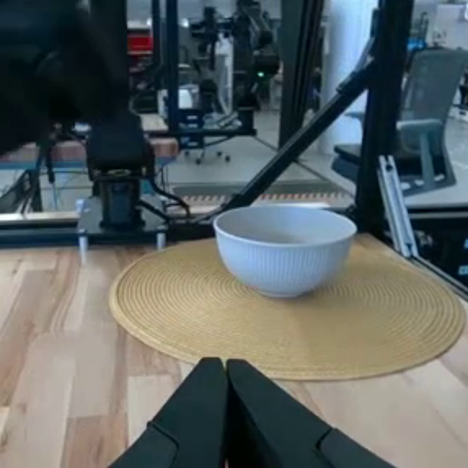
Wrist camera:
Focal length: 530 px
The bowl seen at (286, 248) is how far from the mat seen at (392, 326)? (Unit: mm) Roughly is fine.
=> approx. 129 mm
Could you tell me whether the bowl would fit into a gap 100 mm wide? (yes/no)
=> no
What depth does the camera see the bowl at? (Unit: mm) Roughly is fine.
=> approx. 514 mm
